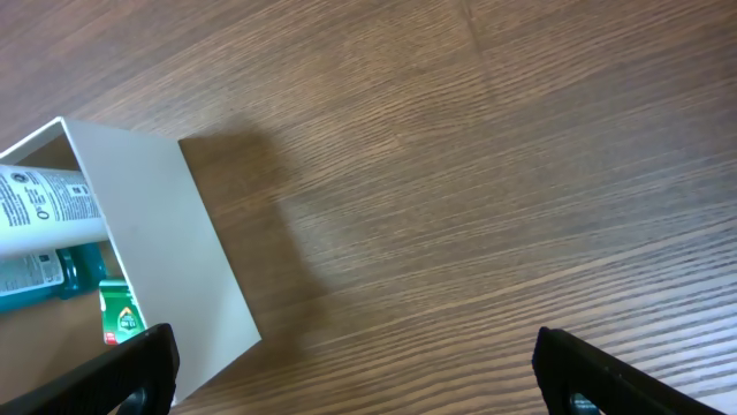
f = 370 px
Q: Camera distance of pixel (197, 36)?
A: 0.318 m
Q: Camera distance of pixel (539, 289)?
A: 0.266 m
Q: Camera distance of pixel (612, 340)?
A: 0.257 m
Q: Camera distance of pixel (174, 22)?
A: 0.322 m
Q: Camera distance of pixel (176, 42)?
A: 0.322 m
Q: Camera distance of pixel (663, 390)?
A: 0.064 m
